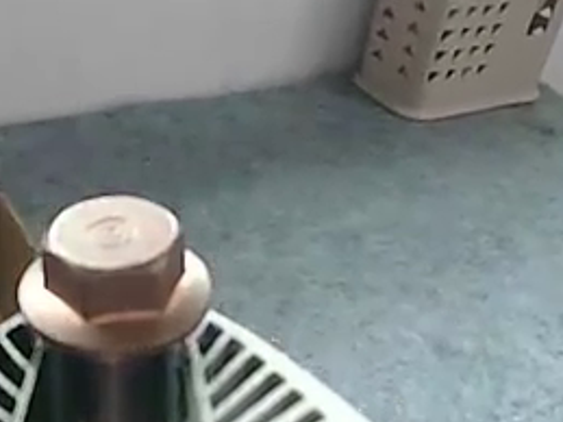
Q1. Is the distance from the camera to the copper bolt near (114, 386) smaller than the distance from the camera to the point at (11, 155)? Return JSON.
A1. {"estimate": true}

